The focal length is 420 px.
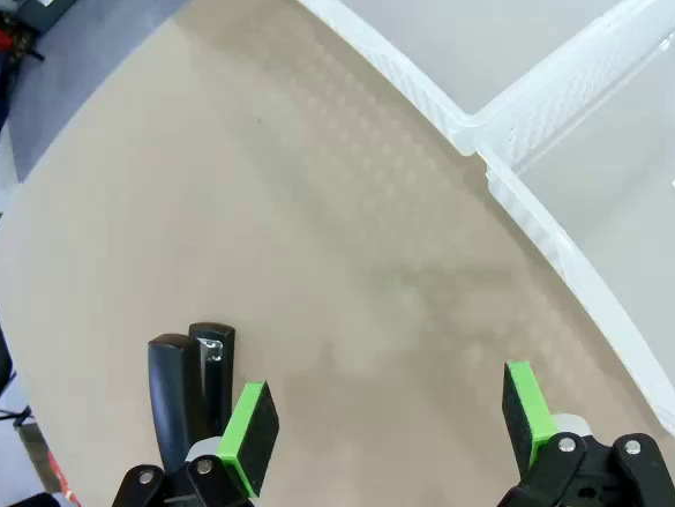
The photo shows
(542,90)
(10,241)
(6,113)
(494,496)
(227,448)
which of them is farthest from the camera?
(6,113)

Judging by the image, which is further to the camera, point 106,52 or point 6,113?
point 6,113

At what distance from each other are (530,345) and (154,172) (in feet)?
0.965

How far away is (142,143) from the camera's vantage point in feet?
1.025

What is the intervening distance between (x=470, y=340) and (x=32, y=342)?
388 millimetres

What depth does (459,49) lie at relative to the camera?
0.253m

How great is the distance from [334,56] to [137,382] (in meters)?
0.283

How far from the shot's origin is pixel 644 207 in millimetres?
210

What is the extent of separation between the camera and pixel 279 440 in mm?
253

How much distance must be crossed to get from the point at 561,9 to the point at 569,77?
0.369ft

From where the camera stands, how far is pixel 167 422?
214mm

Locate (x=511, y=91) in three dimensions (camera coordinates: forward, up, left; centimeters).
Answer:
(16.9, 7.4, -7.9)

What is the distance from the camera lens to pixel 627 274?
20.9 cm

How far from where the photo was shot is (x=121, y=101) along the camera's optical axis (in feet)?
1.074

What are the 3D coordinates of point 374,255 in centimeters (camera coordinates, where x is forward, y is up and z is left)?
(25.3, -0.1, -2.2)

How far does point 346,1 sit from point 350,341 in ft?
0.812

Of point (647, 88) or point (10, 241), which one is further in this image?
point (10, 241)

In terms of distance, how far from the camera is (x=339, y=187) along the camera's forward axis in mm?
264

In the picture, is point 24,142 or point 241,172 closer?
point 241,172

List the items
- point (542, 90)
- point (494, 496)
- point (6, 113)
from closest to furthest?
point (542, 90), point (494, 496), point (6, 113)

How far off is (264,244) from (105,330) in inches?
6.26

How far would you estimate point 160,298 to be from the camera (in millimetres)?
289

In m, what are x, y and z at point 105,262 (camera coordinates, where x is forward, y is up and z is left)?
(0.308, -0.007, 0.190)
